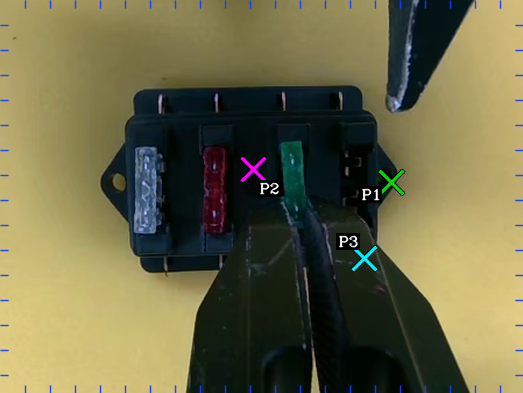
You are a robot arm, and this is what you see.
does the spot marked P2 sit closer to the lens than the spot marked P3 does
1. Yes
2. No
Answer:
2
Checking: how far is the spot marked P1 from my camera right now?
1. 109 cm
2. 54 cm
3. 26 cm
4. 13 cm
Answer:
4
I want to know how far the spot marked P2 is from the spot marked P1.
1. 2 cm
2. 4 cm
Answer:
2
